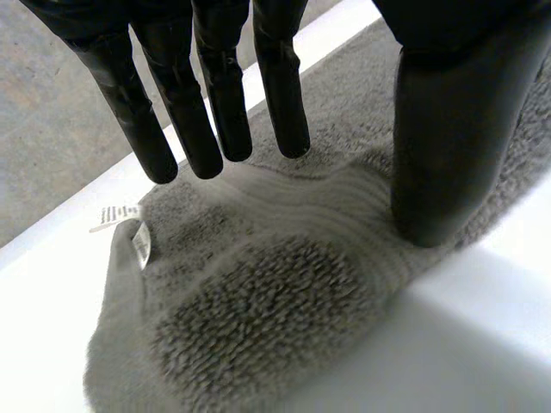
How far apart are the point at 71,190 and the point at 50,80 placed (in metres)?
0.165

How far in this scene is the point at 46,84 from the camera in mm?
486

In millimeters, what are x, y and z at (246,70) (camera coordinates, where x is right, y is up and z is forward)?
(-53, 249, 605)

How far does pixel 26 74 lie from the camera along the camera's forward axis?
1.548 feet

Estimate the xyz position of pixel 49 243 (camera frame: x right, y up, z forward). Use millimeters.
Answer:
(-293, -45, 433)

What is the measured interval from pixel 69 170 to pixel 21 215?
9.6cm

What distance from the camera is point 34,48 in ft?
1.541

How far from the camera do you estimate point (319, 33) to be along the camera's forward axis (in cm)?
54.9

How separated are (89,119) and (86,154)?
0.182 ft

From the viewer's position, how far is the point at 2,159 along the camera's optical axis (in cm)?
48.3

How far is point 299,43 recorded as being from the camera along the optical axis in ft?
1.841

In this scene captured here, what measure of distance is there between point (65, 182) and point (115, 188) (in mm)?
119

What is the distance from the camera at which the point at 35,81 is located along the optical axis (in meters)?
0.479

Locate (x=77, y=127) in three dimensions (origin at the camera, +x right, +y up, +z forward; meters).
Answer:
(-0.308, 0.126, 0.518)

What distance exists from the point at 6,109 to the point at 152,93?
0.662 feet

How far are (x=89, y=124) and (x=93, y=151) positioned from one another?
0.043 meters

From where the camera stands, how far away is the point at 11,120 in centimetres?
47.7

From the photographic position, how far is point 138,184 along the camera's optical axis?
448mm
